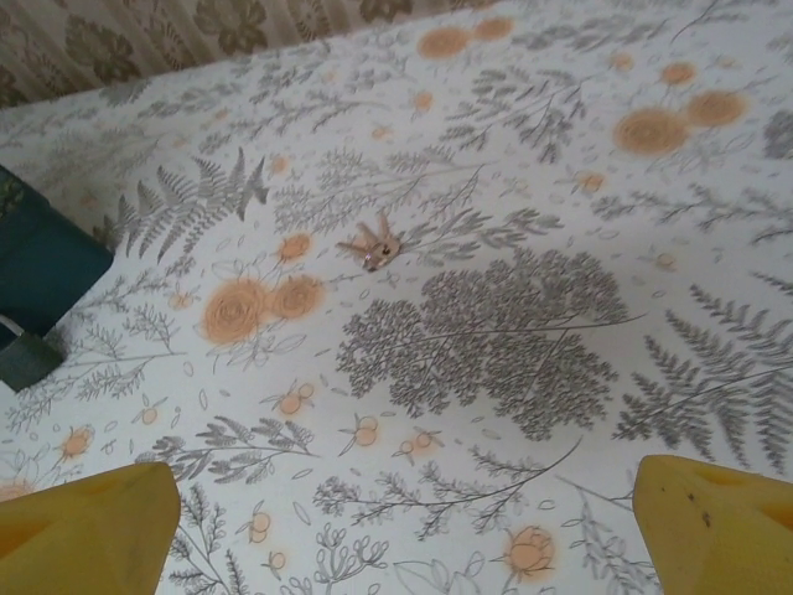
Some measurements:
For avoiding the dark blue swirly-print box at (40, 259), which lateral direction is correct for the gripper?
right
Horizontally, does moving the gripper right lead toward the small brass-coloured key at (374, 246)?
no
Which direction, right or left, would a robot push the padlock at (25, 355) to get it to the small brass-coloured key at (374, 246)?
right
If you start at the small brass-coloured key at (374, 246) and move toward the padlock at (25, 355) in the picture, do you go down or up?
down
